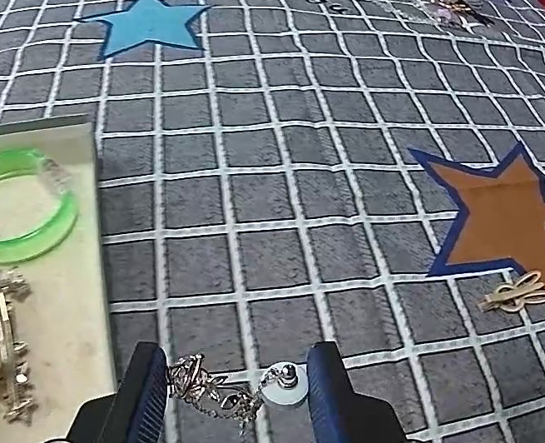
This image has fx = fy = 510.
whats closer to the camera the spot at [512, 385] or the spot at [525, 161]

the spot at [512, 385]

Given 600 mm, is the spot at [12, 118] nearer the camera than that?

yes

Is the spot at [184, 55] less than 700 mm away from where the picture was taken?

yes

